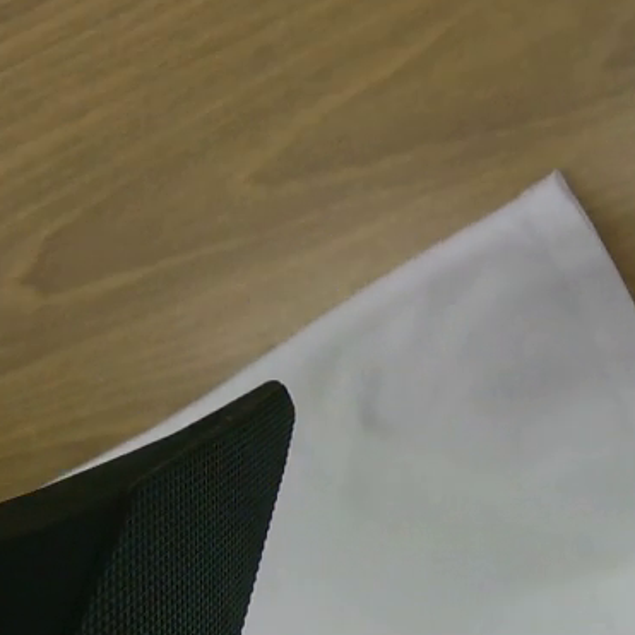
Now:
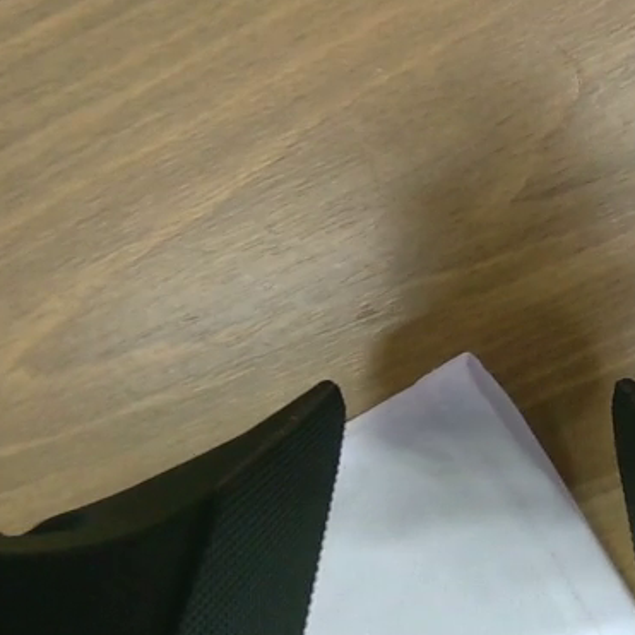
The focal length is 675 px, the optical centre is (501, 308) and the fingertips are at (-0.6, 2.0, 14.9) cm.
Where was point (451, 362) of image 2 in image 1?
[550, 182]
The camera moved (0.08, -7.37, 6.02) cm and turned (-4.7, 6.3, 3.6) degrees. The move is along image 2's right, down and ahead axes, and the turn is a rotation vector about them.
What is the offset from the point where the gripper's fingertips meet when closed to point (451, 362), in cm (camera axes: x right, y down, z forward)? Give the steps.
Match in image 1: (550, 182)
Lens distortion: small
Without the rotation = (550, 182) rotated by (4.7, -6.3, -3.6) degrees = (466, 123)
Shift in y = 123 - 362 = -239 px
Pixels from centre = 123 - 308 = -185 px
Depth = (focal length · move down - pixels from centre · move ahead) / shift = (675 · (-7.37) - (-185) · 6.02) / (-239) = (-4974.75 - (-1113.7)) / (-239) = -3861.05 / (-239) = 16.2 cm
Right of the camera = (x - centre x) · depth / focal length = (451 - 501) · 16.2 / 675 = -1.2 cm
Down from the camera = (y - centre y) · depth / focal length = (362 - 308) · 16.2 / 675 = 1.3 cm
Offset = (right, down, depth) - fingertips = (-1.2, 1.3, 16.2) - (-0.6, 2.0, 14.9) = (-0.6, -0.7, 1.3) cm
Would the fingertips close on that exact spot? maybe
